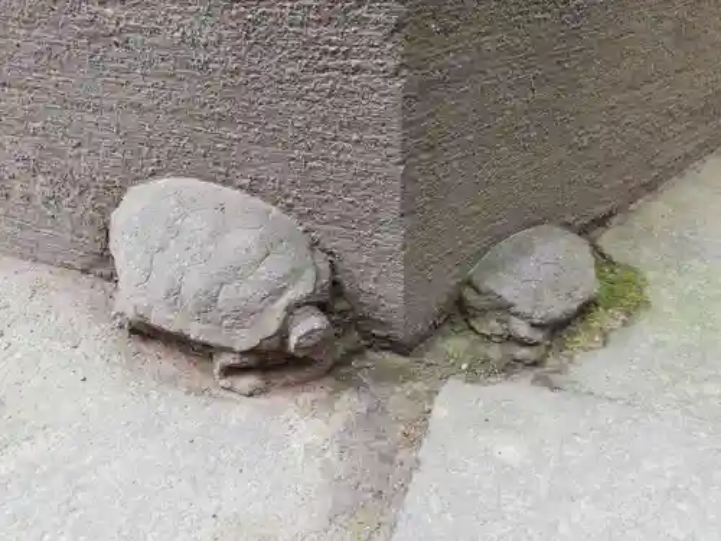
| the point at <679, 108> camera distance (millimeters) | 1237 |
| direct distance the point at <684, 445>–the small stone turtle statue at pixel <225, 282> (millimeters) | 349 |
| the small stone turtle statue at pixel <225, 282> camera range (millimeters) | 936 |
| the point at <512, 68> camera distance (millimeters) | 979 |
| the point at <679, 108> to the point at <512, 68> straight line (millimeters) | 322 |
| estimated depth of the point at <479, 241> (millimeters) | 1011 |
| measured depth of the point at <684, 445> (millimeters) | 900 |
